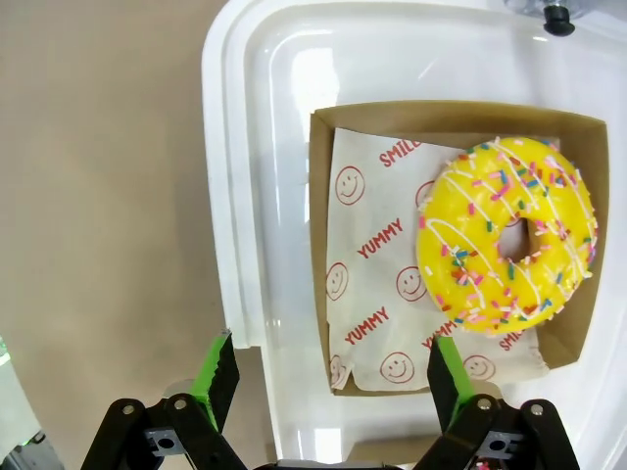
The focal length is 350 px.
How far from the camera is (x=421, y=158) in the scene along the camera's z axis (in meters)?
0.16

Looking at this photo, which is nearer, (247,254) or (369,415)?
(247,254)

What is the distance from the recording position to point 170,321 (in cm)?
20.1

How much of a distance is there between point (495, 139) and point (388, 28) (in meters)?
0.07

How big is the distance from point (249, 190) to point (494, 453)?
5.53 inches

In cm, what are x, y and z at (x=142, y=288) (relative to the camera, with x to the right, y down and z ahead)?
(-10.4, 2.8, 19.7)

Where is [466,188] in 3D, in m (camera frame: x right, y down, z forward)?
(0.062, -0.022, 0.134)

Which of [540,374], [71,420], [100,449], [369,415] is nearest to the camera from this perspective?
[100,449]

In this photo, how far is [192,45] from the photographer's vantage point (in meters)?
0.16

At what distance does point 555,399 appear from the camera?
190 millimetres

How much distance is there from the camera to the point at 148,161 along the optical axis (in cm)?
17.8

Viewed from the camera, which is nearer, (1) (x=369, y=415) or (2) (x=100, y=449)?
(2) (x=100, y=449)

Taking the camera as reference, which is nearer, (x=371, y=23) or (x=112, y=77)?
(x=371, y=23)

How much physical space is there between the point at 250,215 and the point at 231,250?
0.02 metres

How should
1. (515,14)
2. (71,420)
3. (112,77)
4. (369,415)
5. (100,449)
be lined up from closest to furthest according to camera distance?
1. (100,449)
2. (515,14)
3. (112,77)
4. (369,415)
5. (71,420)

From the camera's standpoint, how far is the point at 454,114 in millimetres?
135

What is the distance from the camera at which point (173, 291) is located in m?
0.20

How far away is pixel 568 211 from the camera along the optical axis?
0.13 m

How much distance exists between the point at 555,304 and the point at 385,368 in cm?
9.1

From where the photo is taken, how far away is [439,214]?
0.14m

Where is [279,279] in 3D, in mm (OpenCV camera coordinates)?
(-17, 19, 179)

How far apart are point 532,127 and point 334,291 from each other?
12.2cm

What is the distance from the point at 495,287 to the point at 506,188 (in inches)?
1.67
